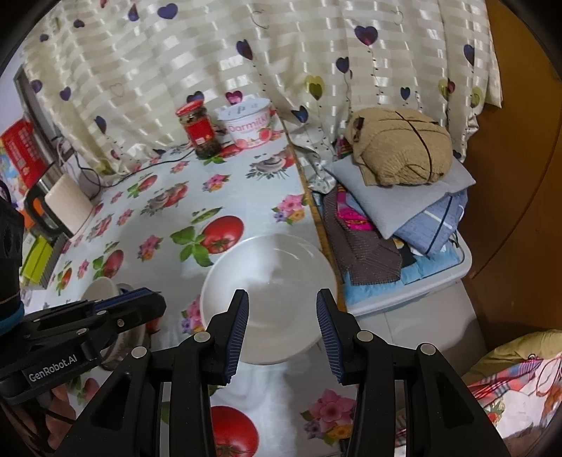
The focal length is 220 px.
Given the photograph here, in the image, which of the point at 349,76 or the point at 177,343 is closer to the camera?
the point at 177,343

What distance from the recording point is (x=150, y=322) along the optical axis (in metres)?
0.232

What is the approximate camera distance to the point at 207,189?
14.77 inches

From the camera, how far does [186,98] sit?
418 millimetres

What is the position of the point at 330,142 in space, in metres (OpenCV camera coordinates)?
(0.148, -0.284, 0.578)

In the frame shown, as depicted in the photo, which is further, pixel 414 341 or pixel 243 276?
pixel 414 341

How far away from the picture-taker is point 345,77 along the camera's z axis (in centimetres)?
40.7

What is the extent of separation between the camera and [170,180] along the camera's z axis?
44.5cm

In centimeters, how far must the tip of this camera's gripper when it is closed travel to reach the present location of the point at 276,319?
7.4

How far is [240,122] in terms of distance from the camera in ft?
1.242

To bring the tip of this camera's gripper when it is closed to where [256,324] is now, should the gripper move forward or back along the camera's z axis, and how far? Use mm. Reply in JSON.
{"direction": "forward", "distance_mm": 62}

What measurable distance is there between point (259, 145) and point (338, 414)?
47.0cm

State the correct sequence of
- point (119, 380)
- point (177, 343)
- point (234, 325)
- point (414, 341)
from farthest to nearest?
point (414, 341), point (177, 343), point (234, 325), point (119, 380)

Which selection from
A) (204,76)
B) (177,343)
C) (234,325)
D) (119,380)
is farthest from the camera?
(204,76)

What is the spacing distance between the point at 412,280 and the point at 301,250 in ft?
1.534

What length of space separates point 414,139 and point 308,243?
421 mm

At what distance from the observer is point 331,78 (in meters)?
0.416

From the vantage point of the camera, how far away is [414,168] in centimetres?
38.3

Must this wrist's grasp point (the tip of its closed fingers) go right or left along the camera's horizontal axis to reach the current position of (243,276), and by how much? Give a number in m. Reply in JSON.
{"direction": "left", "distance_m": 0.036}

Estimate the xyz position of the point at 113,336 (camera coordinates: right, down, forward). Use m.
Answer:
(-0.095, 0.055, 0.087)

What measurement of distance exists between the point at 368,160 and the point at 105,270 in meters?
0.616

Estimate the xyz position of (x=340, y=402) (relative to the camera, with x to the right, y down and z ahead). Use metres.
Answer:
(0.052, 0.142, 0.143)

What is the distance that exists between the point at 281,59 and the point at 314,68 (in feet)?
0.365

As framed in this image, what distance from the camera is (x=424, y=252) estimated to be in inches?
18.53

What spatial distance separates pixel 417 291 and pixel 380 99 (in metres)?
0.570

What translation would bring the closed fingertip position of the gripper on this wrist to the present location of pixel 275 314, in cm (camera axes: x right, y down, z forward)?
(-0.6, 3.4, 6.7)

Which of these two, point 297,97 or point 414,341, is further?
point 414,341
